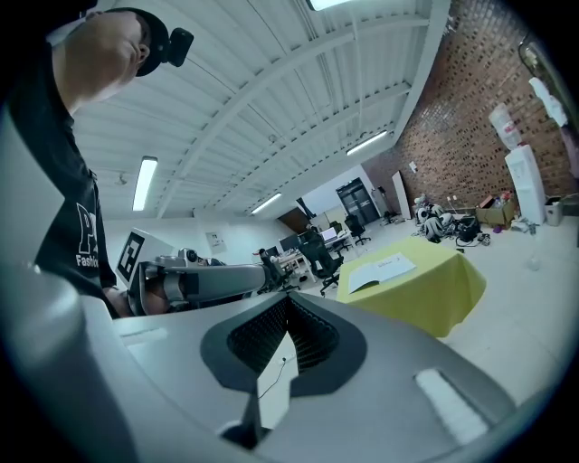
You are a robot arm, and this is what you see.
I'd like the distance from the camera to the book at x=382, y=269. 2.1 feet.
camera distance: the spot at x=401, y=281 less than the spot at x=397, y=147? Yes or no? Yes.
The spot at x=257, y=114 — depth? 5.4 feet.
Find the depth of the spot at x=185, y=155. 5.5 feet.
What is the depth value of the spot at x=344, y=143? 10.8 feet.
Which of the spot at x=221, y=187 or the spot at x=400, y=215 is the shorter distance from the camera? The spot at x=221, y=187.
